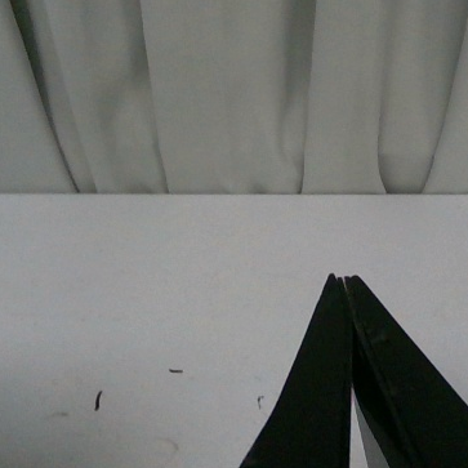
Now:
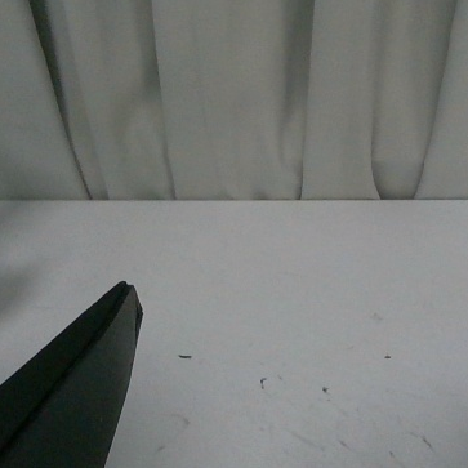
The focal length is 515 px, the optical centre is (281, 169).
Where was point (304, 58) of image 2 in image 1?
[306, 43]
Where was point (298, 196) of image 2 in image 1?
[299, 190]
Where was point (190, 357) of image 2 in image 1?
[181, 372]
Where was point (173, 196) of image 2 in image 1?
[165, 189]
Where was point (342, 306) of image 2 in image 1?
hidden
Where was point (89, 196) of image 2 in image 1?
[76, 189]
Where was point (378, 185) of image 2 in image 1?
[384, 178]
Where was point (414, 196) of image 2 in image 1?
[423, 190]
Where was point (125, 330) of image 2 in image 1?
on the gripper
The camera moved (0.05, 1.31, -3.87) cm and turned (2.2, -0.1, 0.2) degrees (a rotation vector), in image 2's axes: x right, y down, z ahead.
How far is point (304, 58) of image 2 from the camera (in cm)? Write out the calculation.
In image 1: (306, 43)
Lens distortion: small
Corrected for the turn = (306, 43) rotated by (-2.2, 0.1, -0.2) degrees = (306, 64)
Shift in y = 64 - 58 = 6 px, too small to triangulate
Depth ≈ 48.9 cm
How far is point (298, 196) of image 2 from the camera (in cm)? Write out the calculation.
In image 1: (299, 190)
Lens distortion: small
Corrected for the turn = (299, 190) rotated by (-2.2, 0.1, -0.2) degrees = (300, 210)
Shift in y = 210 - 196 = 14 px
Pixels from centre = 210 - 169 = 41 px
Depth = (focal length × move down - pixels from centre × move ahead) / shift = (515 × 1.31 - 41 × (-3.87)) / 14 = (674.65 - (-158.67)) / 14 = 833.32 / 14 = 59.5 cm
